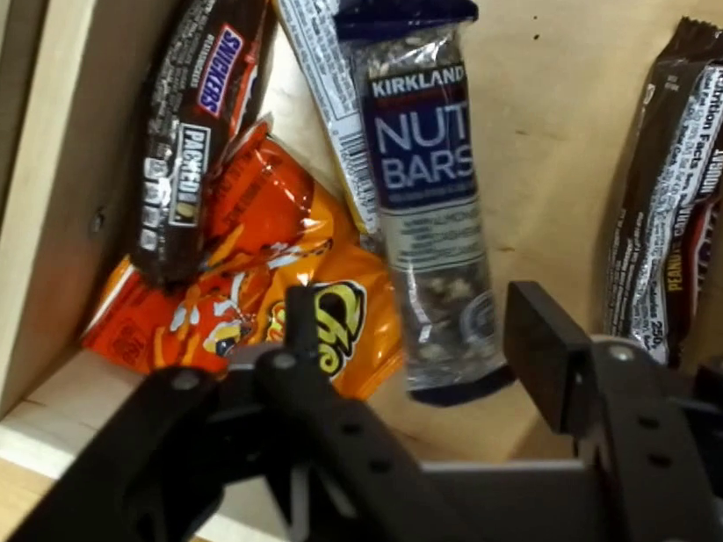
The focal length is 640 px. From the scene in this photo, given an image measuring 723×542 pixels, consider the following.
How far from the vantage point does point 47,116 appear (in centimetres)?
16.8

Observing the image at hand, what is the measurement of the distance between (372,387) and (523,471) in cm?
15.5

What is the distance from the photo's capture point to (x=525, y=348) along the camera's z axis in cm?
15.9

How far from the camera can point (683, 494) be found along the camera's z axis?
87 mm

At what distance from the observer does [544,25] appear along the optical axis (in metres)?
0.237

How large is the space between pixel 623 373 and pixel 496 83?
14.9 cm

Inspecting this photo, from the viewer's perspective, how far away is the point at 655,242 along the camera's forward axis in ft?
0.784

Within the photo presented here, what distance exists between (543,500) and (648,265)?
16.9 cm

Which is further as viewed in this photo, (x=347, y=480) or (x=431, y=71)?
(x=431, y=71)

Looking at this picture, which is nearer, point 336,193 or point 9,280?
point 9,280

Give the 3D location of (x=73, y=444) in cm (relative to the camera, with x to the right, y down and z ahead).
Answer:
(-10.3, 6.2, 22.2)

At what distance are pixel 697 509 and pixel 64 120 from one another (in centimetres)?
16.5

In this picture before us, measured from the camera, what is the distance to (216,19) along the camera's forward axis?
0.219 m

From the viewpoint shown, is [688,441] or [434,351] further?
[434,351]

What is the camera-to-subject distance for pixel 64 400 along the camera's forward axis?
0.768 ft

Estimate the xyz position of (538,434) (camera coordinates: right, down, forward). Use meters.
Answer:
(0.079, 0.073, 0.301)

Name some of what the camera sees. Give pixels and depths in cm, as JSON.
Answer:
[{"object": "brown nougat bar", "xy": [680, 182], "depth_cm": 22.9}, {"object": "silver-labelled bar", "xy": [330, 49], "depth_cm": 21.6}, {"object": "Kirkland nut bar", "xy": [426, 163], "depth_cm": 21.1}]

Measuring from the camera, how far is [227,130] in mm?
234
